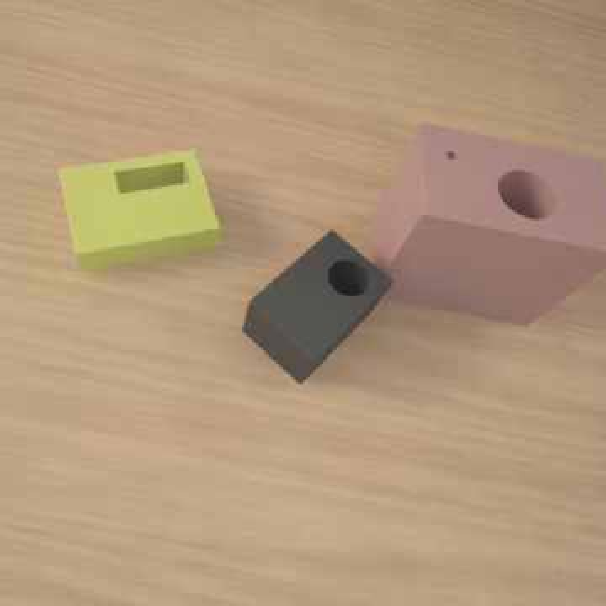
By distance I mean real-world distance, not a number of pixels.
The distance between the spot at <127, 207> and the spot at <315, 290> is 10.9 cm.
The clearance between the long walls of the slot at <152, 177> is 1.5 cm.
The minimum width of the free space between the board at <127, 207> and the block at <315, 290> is 4.5 cm.
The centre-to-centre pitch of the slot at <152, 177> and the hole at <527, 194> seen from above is 17.8 cm.
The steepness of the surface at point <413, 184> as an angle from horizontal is 90°.
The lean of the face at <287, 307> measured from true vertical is 90°.
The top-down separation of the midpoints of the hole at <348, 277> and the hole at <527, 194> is 7.8 cm.
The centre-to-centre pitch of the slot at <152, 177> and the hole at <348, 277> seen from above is 11.9 cm.
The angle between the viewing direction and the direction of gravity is 30°.
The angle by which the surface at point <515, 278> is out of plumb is 0°.
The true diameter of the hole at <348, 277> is 2.0 cm.
